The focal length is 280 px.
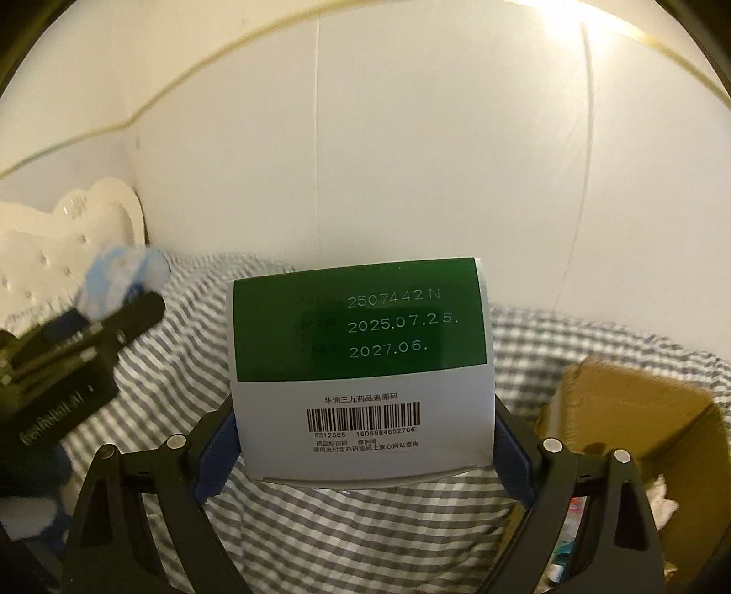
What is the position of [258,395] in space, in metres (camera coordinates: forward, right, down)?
(0.083, -0.034, 0.028)

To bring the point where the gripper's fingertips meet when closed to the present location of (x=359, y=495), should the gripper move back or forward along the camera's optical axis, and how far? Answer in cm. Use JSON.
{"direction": "forward", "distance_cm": 12.4}

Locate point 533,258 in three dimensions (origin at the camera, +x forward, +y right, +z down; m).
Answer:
(0.326, 0.232, -0.070)

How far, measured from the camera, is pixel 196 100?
385 mm

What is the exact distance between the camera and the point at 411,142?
295 millimetres

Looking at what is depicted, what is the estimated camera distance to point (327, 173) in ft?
1.204

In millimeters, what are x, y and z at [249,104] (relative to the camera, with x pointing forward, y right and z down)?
(352, -196, -351)

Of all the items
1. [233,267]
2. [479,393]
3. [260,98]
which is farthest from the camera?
[233,267]

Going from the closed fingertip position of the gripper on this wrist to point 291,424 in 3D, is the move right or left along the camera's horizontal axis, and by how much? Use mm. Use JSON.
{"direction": "left", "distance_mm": 24}

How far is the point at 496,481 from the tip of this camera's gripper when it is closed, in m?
0.222

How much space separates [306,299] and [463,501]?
0.870 ft

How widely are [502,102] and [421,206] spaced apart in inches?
7.11

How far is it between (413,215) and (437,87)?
6.90 inches

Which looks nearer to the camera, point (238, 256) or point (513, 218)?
point (513, 218)

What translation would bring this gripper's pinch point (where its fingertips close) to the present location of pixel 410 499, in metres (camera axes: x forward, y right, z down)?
(0.107, 0.047, 0.159)

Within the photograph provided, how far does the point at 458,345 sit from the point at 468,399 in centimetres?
1.8

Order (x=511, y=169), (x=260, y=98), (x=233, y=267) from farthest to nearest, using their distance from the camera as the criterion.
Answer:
1. (x=233, y=267)
2. (x=260, y=98)
3. (x=511, y=169)

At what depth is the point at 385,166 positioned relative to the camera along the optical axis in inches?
12.86

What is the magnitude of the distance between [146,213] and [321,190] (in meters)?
0.673

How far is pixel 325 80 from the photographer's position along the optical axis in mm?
289

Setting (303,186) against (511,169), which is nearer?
(511,169)

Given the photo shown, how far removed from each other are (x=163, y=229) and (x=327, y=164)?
58.7 centimetres

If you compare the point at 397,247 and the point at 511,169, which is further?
the point at 397,247

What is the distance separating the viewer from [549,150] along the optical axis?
0.246 m

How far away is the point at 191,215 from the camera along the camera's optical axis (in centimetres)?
54.7

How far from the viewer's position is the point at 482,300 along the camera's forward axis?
82 mm

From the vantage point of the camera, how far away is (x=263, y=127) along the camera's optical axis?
1.201ft
